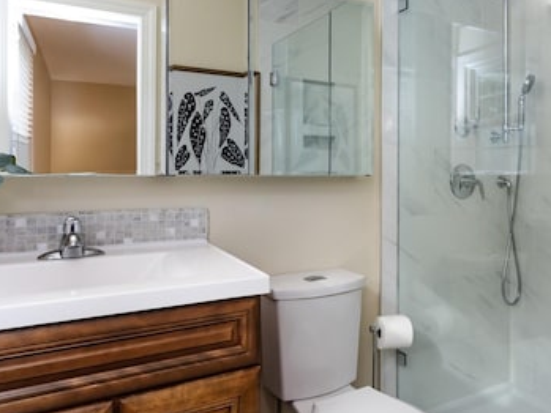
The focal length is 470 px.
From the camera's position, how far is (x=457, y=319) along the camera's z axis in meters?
2.03

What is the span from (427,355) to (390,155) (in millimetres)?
868

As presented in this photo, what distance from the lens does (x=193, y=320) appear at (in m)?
1.04

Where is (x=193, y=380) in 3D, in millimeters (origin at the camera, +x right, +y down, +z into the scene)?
(-168, 365, 1059)

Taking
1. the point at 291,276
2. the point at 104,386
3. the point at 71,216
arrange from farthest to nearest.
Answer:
the point at 291,276
the point at 71,216
the point at 104,386

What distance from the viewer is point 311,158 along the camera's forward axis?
1.79 metres

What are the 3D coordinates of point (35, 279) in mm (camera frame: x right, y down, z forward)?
(-614, 184, 1318)

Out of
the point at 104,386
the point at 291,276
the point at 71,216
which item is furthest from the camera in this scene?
the point at 291,276

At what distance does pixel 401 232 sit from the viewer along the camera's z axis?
2.01 metres

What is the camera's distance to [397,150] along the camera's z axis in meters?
1.98

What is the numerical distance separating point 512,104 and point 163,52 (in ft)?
4.38

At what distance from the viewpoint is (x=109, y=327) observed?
3.17ft

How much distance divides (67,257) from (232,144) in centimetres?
60

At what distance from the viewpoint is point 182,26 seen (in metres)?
1.53

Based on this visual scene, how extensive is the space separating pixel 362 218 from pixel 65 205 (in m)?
1.09

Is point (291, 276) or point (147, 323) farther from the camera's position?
point (291, 276)

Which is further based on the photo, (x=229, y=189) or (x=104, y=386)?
(x=229, y=189)

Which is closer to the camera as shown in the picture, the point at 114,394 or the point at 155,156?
the point at 114,394

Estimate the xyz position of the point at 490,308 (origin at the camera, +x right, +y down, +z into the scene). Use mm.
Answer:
(956, 448, 2055)

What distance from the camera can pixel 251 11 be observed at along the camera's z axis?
1632 millimetres

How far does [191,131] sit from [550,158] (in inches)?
52.3

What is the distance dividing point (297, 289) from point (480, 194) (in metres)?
0.96

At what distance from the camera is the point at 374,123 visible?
1.92 m
